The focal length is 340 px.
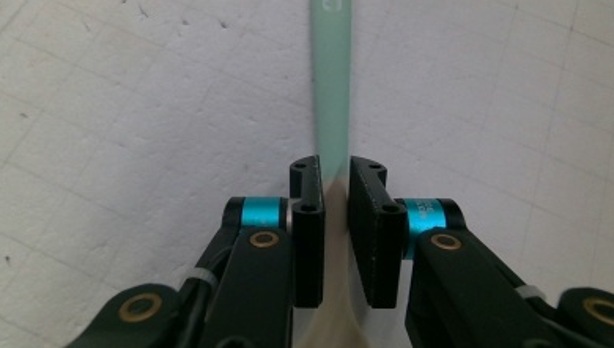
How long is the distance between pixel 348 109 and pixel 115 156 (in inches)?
3.21

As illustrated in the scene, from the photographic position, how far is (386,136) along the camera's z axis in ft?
0.400

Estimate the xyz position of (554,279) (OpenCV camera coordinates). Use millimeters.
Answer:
(82, 35, 113)

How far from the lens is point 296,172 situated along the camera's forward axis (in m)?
0.092

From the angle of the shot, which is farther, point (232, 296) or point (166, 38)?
point (166, 38)

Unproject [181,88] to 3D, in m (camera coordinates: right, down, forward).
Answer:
(-0.045, -0.030, 0.121)

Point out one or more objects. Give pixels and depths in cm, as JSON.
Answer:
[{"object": "green handle", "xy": [331, 77], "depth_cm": 12.6}]

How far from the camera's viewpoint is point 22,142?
0.366ft

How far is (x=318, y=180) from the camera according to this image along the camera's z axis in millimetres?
86

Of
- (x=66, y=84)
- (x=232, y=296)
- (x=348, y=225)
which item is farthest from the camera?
(x=66, y=84)

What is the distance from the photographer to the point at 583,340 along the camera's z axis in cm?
4.8

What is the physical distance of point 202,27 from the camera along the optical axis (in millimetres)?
128

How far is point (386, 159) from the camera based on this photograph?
0.120 m

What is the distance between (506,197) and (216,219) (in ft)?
0.325

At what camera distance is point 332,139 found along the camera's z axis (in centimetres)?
11.5

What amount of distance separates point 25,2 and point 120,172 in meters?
0.079

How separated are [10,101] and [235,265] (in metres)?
0.112

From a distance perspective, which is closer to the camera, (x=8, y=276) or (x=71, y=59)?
(x=8, y=276)
